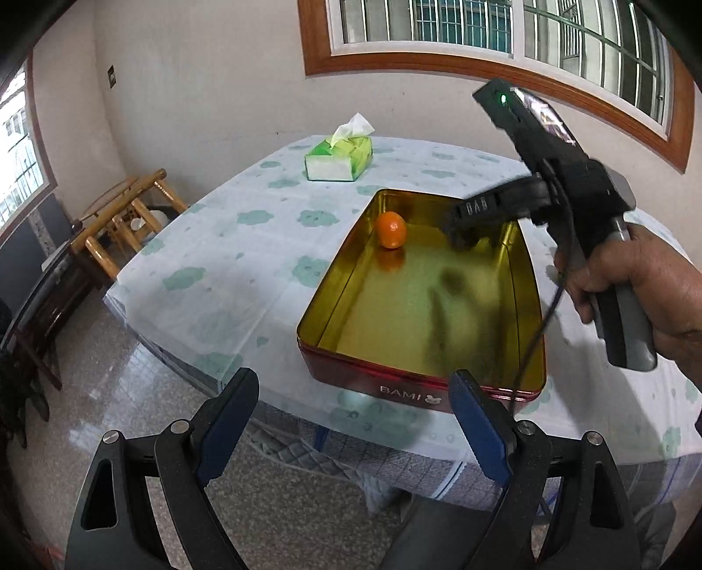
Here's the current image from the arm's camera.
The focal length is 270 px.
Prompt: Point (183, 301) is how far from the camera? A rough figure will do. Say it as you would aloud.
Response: Two hundred seventy-eight millimetres

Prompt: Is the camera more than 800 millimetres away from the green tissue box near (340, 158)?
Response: No

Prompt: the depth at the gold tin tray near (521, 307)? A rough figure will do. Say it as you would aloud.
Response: Two hundred nineteen millimetres

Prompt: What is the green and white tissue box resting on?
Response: the cloth-covered table

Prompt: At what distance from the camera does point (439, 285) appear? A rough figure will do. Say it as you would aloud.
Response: Two hundred sixty-eight millimetres

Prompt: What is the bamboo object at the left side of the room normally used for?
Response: It looks like a chair, which is normally used for sitting on.

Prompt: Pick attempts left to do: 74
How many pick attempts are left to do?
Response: There are 74 pick attempts left to do.

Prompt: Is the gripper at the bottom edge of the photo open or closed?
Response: The gripper is open, with its two fingers spread apart.

